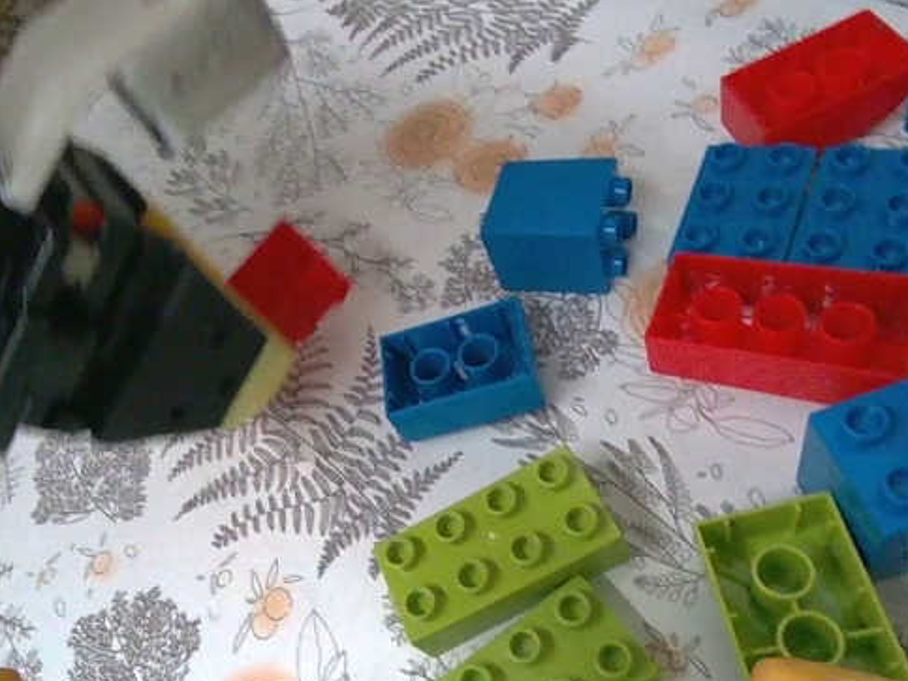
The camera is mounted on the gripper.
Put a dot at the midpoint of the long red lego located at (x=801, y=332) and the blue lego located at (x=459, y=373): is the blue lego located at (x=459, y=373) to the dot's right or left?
Left.
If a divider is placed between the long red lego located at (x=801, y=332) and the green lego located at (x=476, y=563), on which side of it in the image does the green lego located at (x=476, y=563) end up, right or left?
Left.
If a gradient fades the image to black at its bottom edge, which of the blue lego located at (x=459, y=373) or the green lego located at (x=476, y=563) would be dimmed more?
The green lego.
